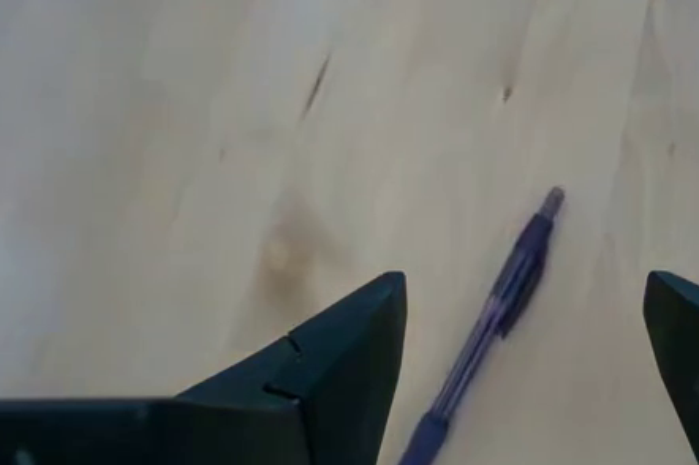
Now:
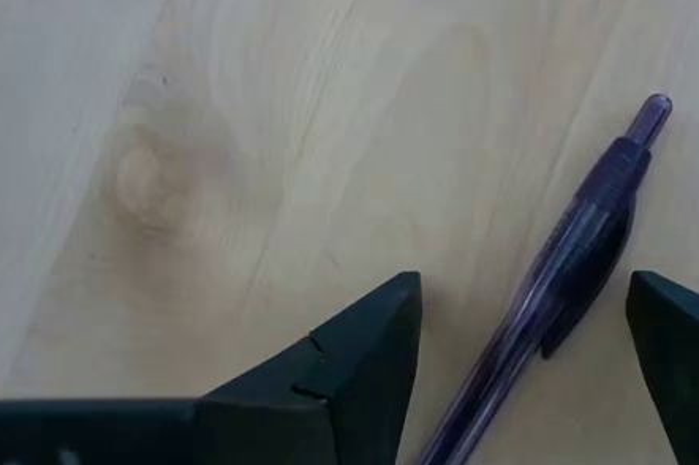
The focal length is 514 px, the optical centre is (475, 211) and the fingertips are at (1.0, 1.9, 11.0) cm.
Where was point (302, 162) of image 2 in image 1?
[367, 239]
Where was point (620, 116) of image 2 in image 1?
[536, 201]
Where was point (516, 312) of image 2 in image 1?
[485, 312]
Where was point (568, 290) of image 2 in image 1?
[512, 299]
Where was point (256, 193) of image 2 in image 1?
[342, 258]
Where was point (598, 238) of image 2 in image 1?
[527, 271]
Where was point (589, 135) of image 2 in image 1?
[520, 214]
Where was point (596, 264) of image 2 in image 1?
[527, 286]
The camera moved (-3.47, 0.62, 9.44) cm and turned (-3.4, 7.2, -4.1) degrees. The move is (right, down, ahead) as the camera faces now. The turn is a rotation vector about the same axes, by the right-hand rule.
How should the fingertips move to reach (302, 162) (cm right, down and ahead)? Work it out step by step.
Match in image 1: (367, 239)
Lens distortion: small
Corrected for the turn = (367, 239) rotated by (3.4, -7.2, 4.1) degrees = (297, 198)
Disparity in y = 198 - 162 = 36 px
Pixels from centre = 198 - 211 = -13 px
Depth = (focal length * move down - pixels from centre * move ahead) / disparity = (514 * 0.62 - (-13) * 9.44) / 36 = (318.68 - (-122.72)) / 36 = 441.4 / 36 = 12.3 cm
Right of the camera = (x - centre x) * depth / focal length = (302 - 475) * 12.3 / 514 = -4.1 cm
Down from the camera = (y - centre y) * depth / focal length = (162 - 211) * 12.3 / 514 = -1.2 cm
Offset = (right, down, depth) - fingertips = (-4.1, -1.2, 12.3) - (1.0, 1.9, 11.0) = (-5.1, -3.1, 1.3) cm
Between the fingers? no
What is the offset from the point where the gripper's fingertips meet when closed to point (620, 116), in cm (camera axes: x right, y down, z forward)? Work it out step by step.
Match in image 1: (536, 201)
Lens distortion: small
Corrected for the turn = (536, 201) rotated by (3.4, -7.2, 4.1) degrees = (473, 173)
Disparity in x = 473 - 620 = -147 px
Pixels from centre = 473 - 475 = -2 px
Depth = (focal length * move right - pixels from centre * move ahead) / disparity = (514 * (-3.47) - (-2) * 9.44) / (-147) = (-1783.58 - (-18.88)) / (-147) = -1764.7 / (-147) = 12.0 cm
Right of the camera = (x - centre x) * depth / focal length = (620 - 475) * 12.0 / 514 = 3.4 cm
Down from the camera = (y - centre y) * depth / focal length = (116 - 211) * 12.0 / 514 = -2.2 cm
Offset = (right, down, depth) - fingertips = (3.4, -2.2, 12.0) - (1.0, 1.9, 11.0) = (2.4, -4.1, 1.0) cm
Between the fingers? no
